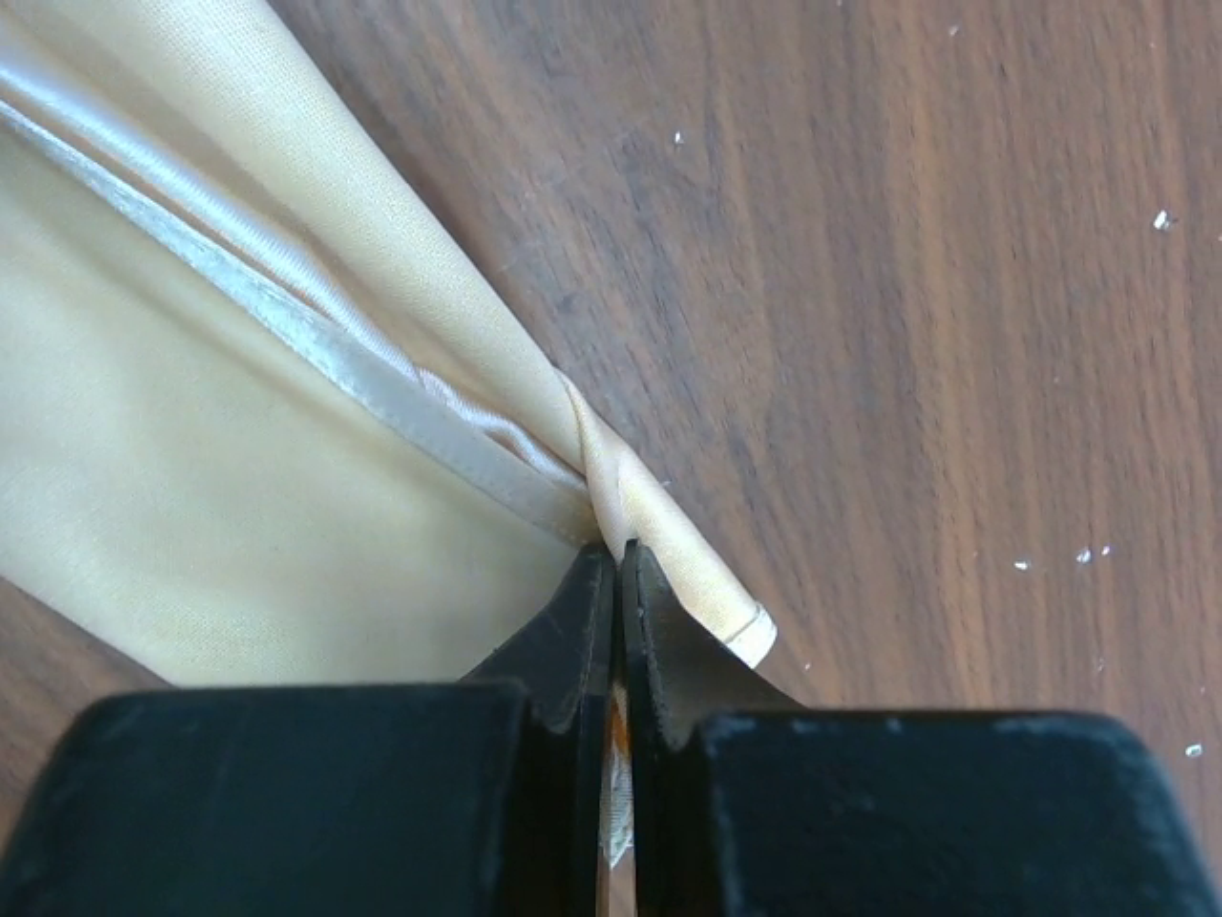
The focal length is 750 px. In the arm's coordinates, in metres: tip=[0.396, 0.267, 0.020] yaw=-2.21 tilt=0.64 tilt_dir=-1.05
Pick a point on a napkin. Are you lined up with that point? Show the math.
Napkin: pixel (231, 497)
Going straight down, the gripper lands at: (609, 546)
Offset right in the image ≈ -0.070 m
Offset up in the image ≈ 0.018 m
Image right, in the arm's axes = (cos(yaw), sin(yaw)) = (cos(-2.21), sin(-2.21)) = (-0.597, -0.803)
Image up, in the arm's axes = (-sin(yaw), cos(yaw)) = (0.803, -0.597)
Move = offset right × image right + offset up × image up = -0.070 × (-0.597, -0.803) + 0.018 × (0.803, -0.597) = (0.056, 0.045) m
New position = tip + move = (0.396, 0.267) + (0.056, 0.045) = (0.452, 0.312) m
Distance to move = √(0.056² + 0.045²) = 0.072 m
Lined up (within 0.02 m)? 0.072 ≥ 0.02, so no
